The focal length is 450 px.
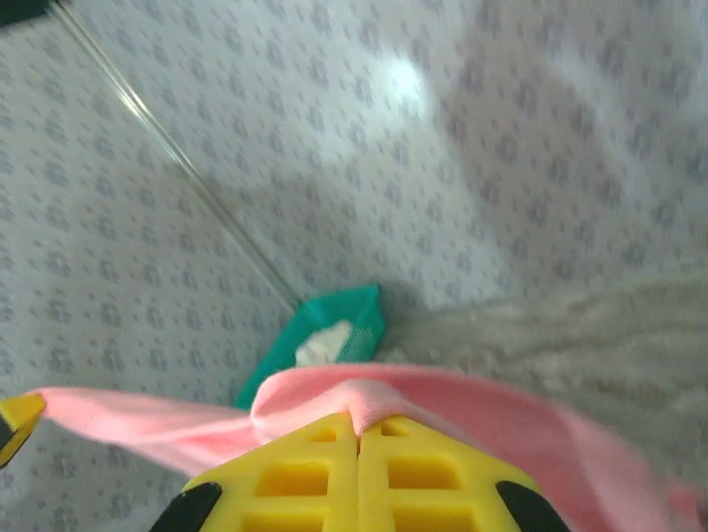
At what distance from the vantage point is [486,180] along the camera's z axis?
772 millimetres

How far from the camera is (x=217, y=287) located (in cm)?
104.0

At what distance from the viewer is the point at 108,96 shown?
930 mm

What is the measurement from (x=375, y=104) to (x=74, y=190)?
0.59m

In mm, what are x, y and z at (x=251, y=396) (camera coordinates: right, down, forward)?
(-226, 288, 981)

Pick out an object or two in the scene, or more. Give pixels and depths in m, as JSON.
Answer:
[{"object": "basket", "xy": [330, 321], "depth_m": 1.162}]

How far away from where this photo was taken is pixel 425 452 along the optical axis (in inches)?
2.83

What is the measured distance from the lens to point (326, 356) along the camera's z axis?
3.254 ft

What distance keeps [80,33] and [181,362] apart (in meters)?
0.70

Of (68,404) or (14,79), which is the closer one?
(68,404)

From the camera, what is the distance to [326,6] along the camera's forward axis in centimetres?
69.9

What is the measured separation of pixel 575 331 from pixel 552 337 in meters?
0.04

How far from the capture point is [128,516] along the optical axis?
79.8 cm

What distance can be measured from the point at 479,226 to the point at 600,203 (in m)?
0.20

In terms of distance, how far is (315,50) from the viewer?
75.1cm

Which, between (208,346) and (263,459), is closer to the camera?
(263,459)

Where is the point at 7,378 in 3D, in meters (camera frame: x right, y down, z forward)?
(-0.557, 0.180, 0.707)

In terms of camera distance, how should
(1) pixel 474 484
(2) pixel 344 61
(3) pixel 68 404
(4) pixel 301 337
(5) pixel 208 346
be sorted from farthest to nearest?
(4) pixel 301 337, (5) pixel 208 346, (2) pixel 344 61, (3) pixel 68 404, (1) pixel 474 484
